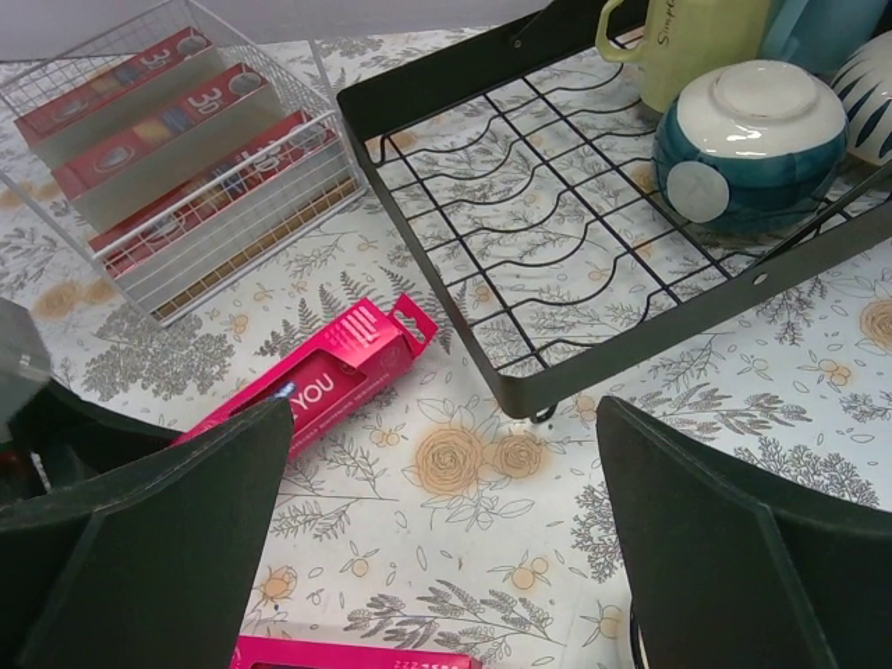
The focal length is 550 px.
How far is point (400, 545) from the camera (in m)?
0.30
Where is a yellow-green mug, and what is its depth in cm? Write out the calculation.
Location: (691, 38)
Edges: (601, 56), (756, 56)
Span in pixels = 756 − 601 = 155 px
Real span ≈ 11.2 cm
Distance = focal length × real span ÷ span in pixels = 550 × 11.2 ÷ 155 = 39.7 cm
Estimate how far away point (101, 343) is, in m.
0.42
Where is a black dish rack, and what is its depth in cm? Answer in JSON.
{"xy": [739, 279], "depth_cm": 28.2}
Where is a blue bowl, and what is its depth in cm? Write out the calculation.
Location: (750, 138)
Edges: (750, 63), (750, 233)
Span in pixels = 233 − 63 = 170 px
Real span ≈ 10.2 cm
Distance = focal length × real span ÷ span in pixels = 550 × 10.2 ÷ 170 = 33.0 cm
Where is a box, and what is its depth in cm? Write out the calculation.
Location: (119, 96)
Edges: (30, 147), (212, 44)
Span in pixels = √((212 − 30)² + (147 − 44)²) = 209 px
Real span ≈ 19.1 cm
Distance = focal length × real span ÷ span in pixels = 550 × 19.1 ÷ 209 = 50.3 cm
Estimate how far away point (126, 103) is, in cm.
51.1
